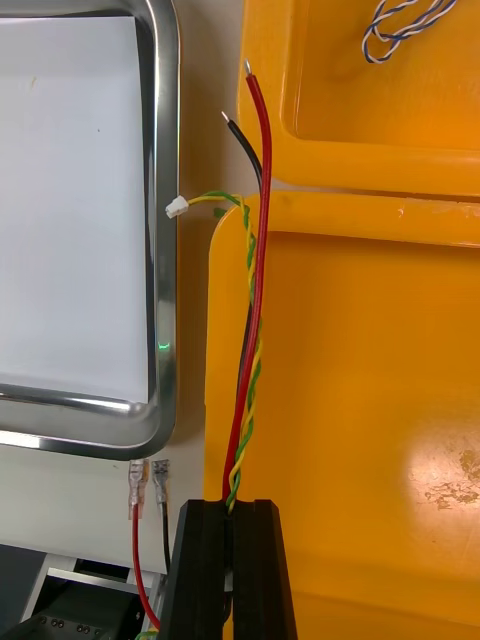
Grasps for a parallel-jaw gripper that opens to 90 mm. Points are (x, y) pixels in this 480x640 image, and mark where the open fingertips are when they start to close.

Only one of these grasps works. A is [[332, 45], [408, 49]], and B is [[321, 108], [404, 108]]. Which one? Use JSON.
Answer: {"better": "A", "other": "misses"}

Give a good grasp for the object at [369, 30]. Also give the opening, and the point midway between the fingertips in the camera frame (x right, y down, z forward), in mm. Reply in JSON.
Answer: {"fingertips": [[333, 45], [408, 51]], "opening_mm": 33, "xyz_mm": [62, -122, 175]}

